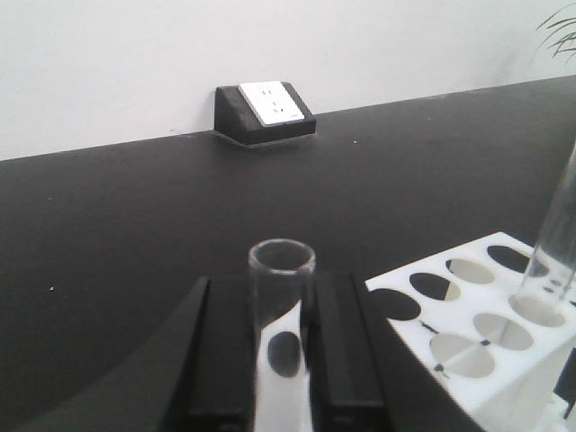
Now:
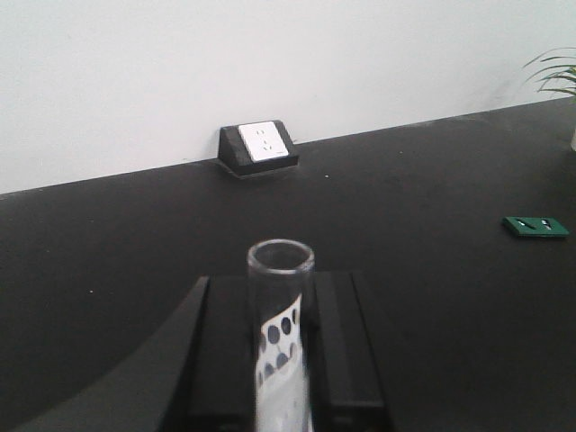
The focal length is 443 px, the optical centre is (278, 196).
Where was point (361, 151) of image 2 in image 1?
[383, 119]
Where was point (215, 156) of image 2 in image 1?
[211, 127]
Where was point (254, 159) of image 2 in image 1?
[264, 123]
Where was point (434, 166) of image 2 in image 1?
[472, 130]
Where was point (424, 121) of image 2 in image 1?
[438, 95]
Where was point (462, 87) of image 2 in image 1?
[473, 56]
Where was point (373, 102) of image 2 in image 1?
[387, 66]
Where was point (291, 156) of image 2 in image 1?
[307, 120]
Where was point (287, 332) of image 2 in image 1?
moved
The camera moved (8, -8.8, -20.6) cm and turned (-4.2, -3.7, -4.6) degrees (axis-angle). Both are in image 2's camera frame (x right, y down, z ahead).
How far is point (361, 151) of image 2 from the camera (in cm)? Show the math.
Same point in image 1: (383, 119)
Lens distortion: small
Without the rotation = (383, 119) rotated by (4.2, 3.7, 4.6) degrees = (423, 94)
Parallax in x = 423 - 361 = 62 px
Pixels from centre = 423 - 278 = 145 px
Depth = (focal length · move right - pixels from centre · move ahead) / parallax = (443 · 8 - 145 · (-20.6)) / 62 = (3544 - (-2987)) / 62 = 6531 / 62 = 105.3 cm
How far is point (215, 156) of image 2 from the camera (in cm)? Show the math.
Same point in image 1: (211, 127)
Lens distortion: small
Without the rotation = (211, 127) rotated by (4.2, 3.7, 4.6) degrees = (246, 90)
Parallax in y = 90 - 156 = -66 px
Pixels from centre = 90 - 196 = -106 px
Depth = (focal length · move down - pixels from centre · move ahead) / parallax = (443 · (-8.8) - (-106) · (-20.6)) / (-66) = (-3898.4 - 2183.6) / (-66) = -6082 / (-66) = 92.2 cm
